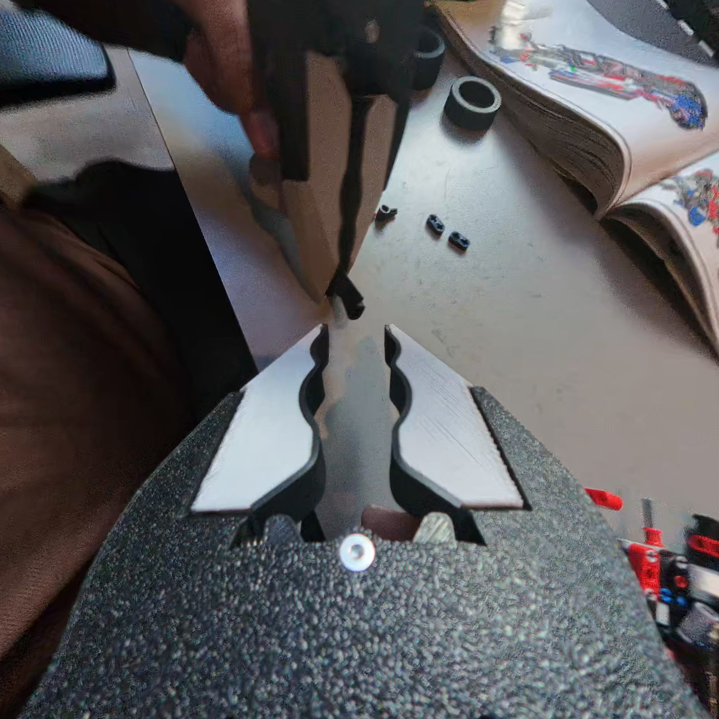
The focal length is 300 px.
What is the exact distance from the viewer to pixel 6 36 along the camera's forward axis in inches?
9.09

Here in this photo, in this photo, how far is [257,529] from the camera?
6.4 centimetres

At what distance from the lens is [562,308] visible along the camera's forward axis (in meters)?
0.210

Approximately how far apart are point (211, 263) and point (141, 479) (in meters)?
0.187

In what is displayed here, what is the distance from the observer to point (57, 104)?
1002 mm

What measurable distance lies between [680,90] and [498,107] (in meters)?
0.150

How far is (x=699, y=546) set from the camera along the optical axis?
0.169 meters

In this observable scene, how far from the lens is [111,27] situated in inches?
6.25

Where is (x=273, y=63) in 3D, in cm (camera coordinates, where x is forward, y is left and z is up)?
(10.2, 2.9, 10.0)

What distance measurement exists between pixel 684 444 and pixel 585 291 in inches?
4.56

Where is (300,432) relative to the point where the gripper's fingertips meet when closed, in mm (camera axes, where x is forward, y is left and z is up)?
(-73, 15, -33)

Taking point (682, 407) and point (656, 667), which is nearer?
point (656, 667)

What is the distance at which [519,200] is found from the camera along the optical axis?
23.5cm

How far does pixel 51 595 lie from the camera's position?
0.408 ft

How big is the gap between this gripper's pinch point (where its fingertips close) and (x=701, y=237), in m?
0.249

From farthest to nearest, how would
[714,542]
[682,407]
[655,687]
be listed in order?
[682,407] > [714,542] > [655,687]

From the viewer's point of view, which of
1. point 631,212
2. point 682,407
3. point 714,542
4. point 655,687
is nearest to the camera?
point 655,687

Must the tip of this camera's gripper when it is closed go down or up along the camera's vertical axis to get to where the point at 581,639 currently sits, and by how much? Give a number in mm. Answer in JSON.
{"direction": "down", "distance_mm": 53}

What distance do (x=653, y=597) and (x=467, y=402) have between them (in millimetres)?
145

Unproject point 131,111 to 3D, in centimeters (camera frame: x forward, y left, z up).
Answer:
(102.6, 77.6, 84.2)

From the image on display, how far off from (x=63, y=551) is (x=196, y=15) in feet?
0.755

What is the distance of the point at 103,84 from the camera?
0.837 ft

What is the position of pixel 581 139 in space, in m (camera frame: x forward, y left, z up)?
(0.224, -0.165, 0.164)

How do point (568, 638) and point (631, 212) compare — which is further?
point (631, 212)

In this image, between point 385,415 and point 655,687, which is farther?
point 385,415

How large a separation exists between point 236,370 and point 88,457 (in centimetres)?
11.1

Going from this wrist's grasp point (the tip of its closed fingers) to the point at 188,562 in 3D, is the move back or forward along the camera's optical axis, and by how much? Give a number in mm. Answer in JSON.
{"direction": "back", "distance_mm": 99}
